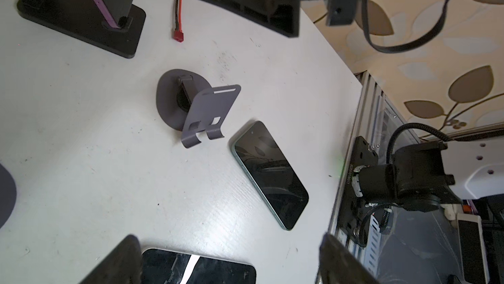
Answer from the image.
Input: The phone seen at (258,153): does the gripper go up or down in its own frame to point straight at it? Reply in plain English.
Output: To aim directly at the phone seen at (258,153), the end effector must shift, in its own frame, down.
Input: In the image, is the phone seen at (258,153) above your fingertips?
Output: Yes.
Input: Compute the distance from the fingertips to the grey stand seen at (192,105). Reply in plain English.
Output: The distance from the fingertips to the grey stand seen at (192,105) is 6.1 inches.
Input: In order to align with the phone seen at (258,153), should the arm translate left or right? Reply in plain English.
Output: The side of the gripper that the phone seen at (258,153) is on is the right.
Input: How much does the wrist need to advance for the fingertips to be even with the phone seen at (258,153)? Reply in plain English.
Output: The phone seen at (258,153) lies ahead of the gripper tips, along the gripper axis, by 8.4 inches.
